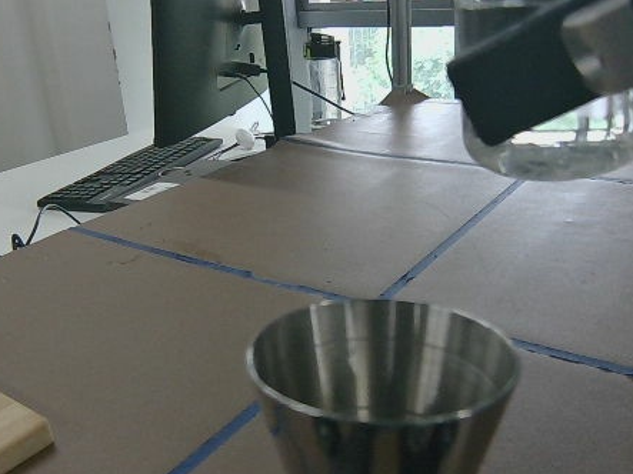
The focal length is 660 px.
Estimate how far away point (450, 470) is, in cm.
14.4
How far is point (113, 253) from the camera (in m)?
0.68
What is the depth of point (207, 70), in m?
1.04
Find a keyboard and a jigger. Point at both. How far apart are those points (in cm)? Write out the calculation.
Keyboard: at (133, 169), depth: about 128.1 cm
Jigger: at (356, 444), depth: about 14.1 cm
Gap across the image: about 40.8 cm
Depth gap = 128.1 - 14.1 = 114.0 cm
Total distance = sqrt(gap across the image^2 + depth gap^2) = sqrt(40.8^2 + 114.0^2) = 121.1 cm
